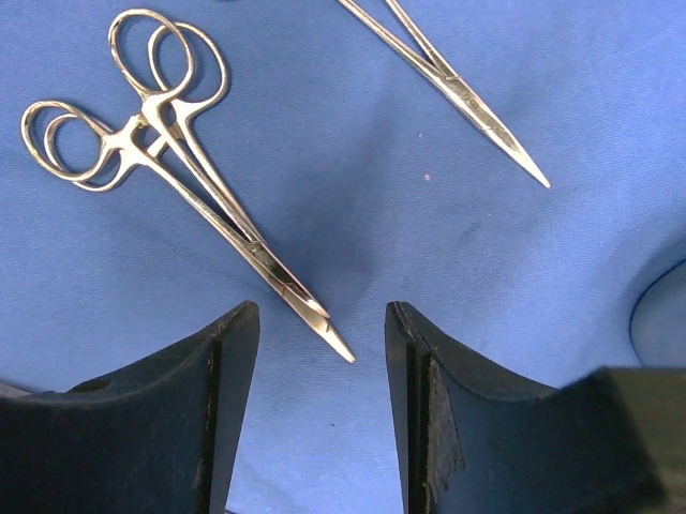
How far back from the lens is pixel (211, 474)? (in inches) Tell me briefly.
The camera is separated from pixel (211, 474) by 3.6 in.

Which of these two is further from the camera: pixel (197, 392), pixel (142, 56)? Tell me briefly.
Depth comparison of pixel (197, 392) and pixel (142, 56): the farther is pixel (142, 56).

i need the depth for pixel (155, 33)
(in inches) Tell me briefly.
Along the camera's viewing axis, pixel (155, 33) is 5.4 in out.

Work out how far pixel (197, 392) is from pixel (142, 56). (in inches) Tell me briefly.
Between pixel (197, 392) and pixel (142, 56), the distance is 4.6 in.

